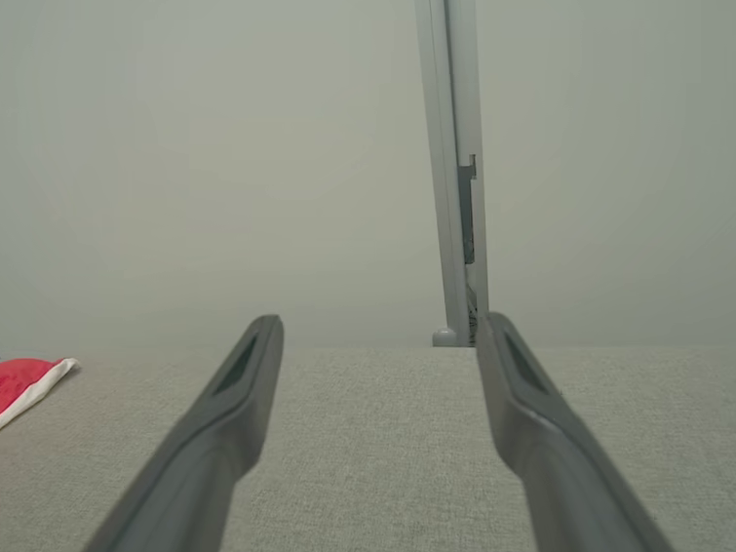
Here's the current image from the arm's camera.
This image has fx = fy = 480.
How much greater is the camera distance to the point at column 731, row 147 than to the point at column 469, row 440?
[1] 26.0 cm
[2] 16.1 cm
1
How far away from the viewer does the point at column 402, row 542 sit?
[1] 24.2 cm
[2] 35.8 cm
1
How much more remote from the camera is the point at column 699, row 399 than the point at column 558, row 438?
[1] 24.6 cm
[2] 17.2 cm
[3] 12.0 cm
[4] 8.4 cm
1
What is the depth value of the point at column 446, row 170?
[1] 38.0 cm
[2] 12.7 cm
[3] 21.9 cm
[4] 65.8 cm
4
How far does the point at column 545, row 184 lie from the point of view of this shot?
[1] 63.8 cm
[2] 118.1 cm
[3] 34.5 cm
1
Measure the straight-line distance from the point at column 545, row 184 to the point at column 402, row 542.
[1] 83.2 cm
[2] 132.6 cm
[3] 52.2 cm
3
